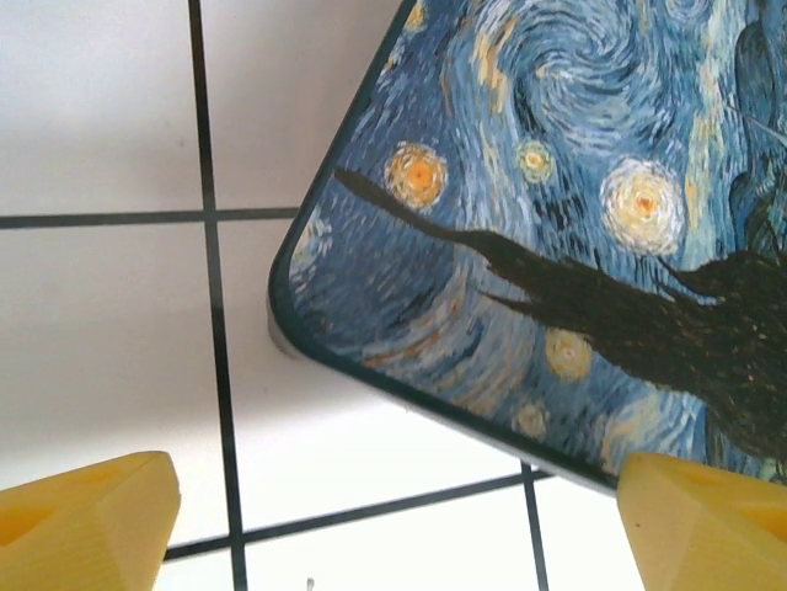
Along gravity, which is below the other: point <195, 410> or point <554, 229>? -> point <195, 410>
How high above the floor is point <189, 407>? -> around 0 millimeters
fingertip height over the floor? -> around 67 millimeters
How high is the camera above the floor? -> around 160 millimeters
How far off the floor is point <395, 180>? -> around 75 millimeters
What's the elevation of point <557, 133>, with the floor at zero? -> around 75 millimeters
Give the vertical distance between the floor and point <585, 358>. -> around 75 millimeters
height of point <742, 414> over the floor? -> around 75 millimeters
